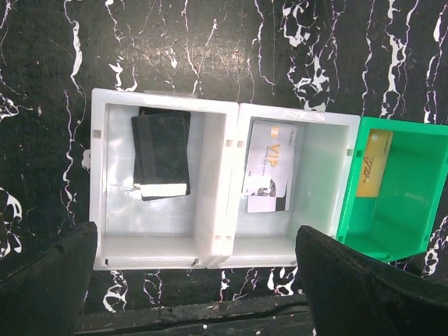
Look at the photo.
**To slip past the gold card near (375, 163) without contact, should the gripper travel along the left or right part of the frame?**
Left.

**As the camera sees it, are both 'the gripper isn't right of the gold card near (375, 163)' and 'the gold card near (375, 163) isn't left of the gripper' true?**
Yes.

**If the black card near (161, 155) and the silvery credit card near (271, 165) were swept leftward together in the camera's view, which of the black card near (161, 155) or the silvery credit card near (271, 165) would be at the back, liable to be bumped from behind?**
The silvery credit card.

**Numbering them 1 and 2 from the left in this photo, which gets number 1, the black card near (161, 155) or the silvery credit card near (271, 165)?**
The black card.

